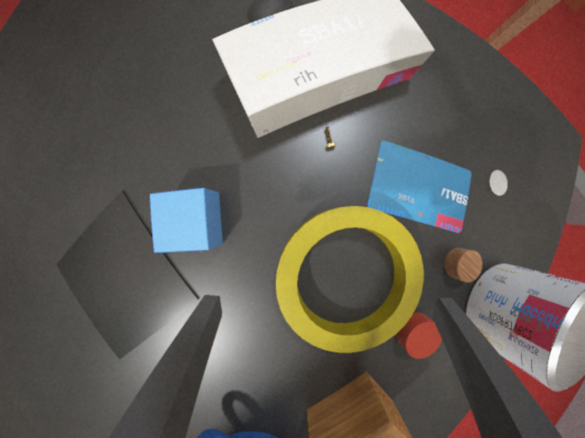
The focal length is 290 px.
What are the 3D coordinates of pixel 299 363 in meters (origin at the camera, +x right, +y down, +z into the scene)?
(0.006, 0.116, 0.210)

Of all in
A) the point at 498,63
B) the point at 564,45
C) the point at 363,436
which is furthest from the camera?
the point at 564,45

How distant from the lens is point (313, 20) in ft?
0.510

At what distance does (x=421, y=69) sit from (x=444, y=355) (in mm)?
252

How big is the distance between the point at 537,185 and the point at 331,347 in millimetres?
249

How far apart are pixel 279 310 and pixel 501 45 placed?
1530mm

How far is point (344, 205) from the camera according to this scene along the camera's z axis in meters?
0.208

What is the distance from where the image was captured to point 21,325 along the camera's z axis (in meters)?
0.209

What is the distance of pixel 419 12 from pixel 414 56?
0.109 metres

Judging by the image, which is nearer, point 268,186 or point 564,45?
point 268,186

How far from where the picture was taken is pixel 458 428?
1.176 m

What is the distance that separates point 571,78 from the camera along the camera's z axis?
45.04 inches

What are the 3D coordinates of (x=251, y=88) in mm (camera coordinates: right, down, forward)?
(-24, -77, 156)

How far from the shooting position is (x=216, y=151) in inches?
8.16

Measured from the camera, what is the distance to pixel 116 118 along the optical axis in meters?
0.206

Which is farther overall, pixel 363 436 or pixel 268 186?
pixel 268 186

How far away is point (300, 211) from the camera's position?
0.683 ft
